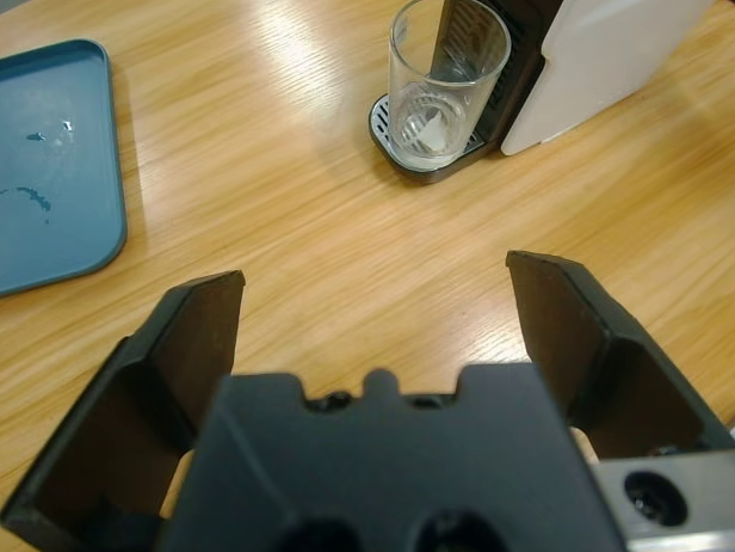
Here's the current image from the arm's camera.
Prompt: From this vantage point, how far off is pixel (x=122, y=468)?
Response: 68 millimetres

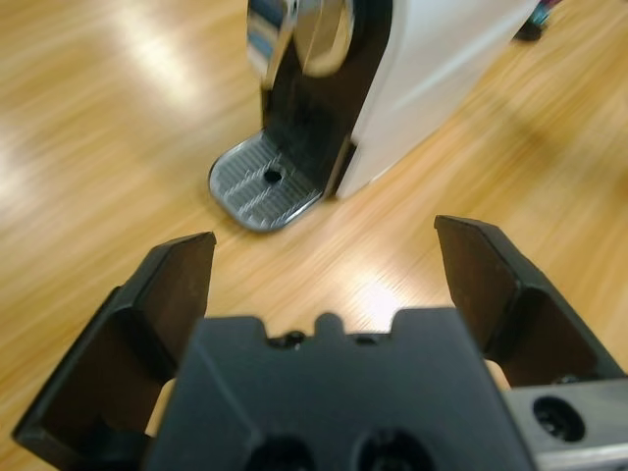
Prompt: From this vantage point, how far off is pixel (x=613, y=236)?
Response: 353 millimetres

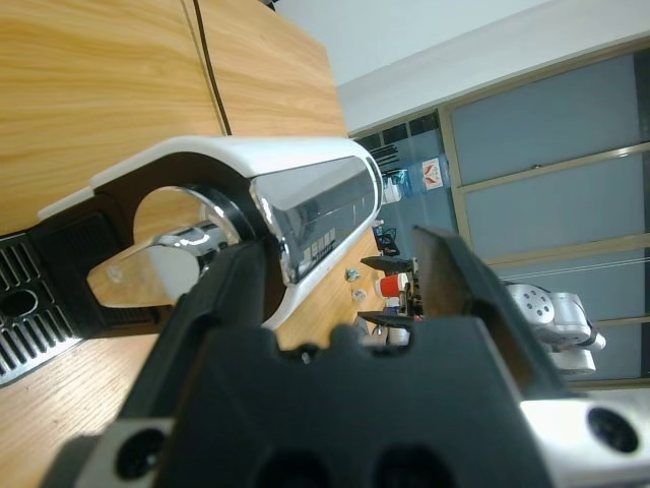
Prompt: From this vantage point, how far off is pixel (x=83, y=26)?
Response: 265 millimetres

